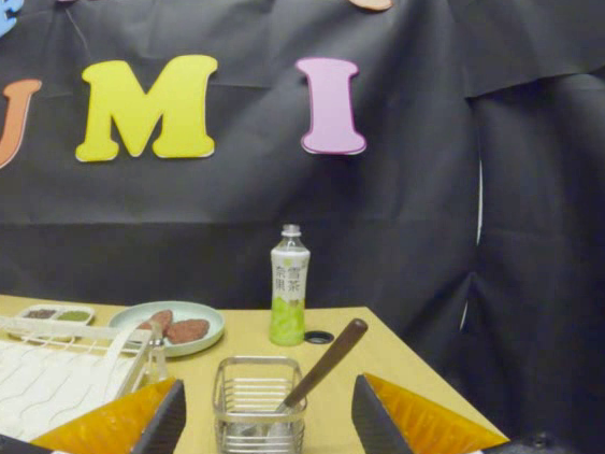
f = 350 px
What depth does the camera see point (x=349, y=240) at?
851 mm

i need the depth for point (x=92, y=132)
716 mm

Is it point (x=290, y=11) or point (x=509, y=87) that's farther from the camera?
point (x=290, y=11)

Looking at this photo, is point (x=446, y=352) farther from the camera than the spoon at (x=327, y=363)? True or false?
true

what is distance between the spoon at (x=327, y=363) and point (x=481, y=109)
893 mm

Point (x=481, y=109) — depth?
804 mm

